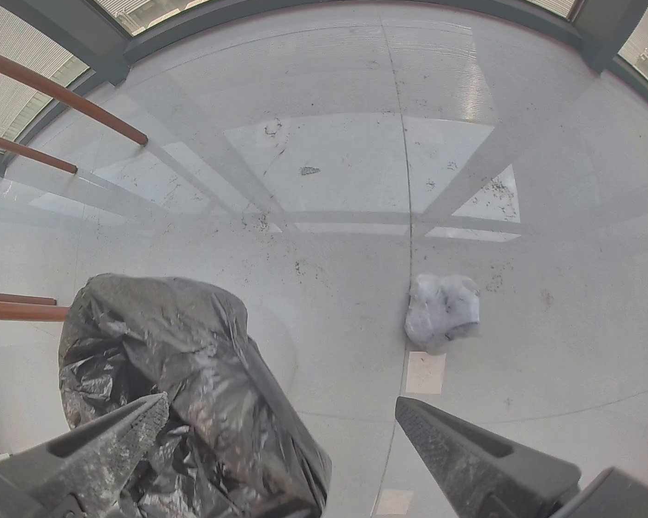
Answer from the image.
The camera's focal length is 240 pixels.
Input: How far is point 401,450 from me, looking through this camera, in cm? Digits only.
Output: 30.8
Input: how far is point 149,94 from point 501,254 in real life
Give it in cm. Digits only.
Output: 88.6
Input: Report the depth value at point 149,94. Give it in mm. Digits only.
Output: 489
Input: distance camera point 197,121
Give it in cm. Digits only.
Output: 44.5
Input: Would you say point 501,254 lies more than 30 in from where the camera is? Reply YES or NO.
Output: NO
